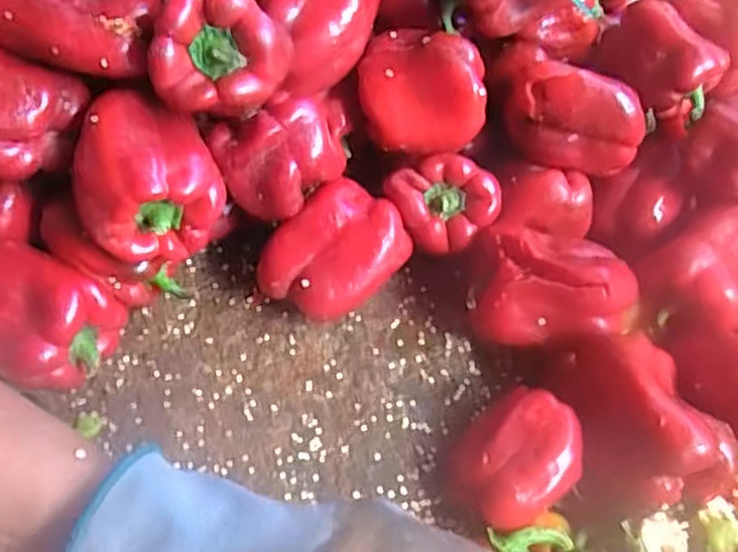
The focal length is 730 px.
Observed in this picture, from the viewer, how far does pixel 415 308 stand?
20.11 inches

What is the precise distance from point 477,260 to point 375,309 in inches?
3.36

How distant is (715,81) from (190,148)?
0.322m

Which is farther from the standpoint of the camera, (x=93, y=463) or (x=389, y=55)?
(x=389, y=55)

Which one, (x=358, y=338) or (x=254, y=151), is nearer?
(x=254, y=151)

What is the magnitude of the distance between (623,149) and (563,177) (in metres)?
0.040

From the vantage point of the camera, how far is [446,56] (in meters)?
0.446

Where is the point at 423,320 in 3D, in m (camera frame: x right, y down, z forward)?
(0.038, 0.031, 0.507)

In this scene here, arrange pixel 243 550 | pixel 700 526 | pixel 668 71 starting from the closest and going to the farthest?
pixel 243 550 < pixel 700 526 < pixel 668 71

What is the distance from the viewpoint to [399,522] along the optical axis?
0.835 ft

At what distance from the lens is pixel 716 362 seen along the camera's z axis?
16.36 inches

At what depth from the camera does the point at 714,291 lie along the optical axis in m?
0.428

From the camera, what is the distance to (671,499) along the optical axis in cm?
40.2

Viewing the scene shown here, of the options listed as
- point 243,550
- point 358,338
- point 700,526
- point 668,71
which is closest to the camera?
point 243,550

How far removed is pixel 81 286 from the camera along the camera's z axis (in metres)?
0.443

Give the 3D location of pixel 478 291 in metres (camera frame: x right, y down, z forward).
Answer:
(0.070, 0.010, 0.466)

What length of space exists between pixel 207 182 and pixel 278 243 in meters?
0.069

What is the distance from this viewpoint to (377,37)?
0.469m

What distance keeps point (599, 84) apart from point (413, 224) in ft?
0.461

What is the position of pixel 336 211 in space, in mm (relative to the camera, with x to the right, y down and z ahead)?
(-21, -42, 469)

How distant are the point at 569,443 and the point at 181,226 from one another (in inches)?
10.25

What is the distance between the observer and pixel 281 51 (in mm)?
404
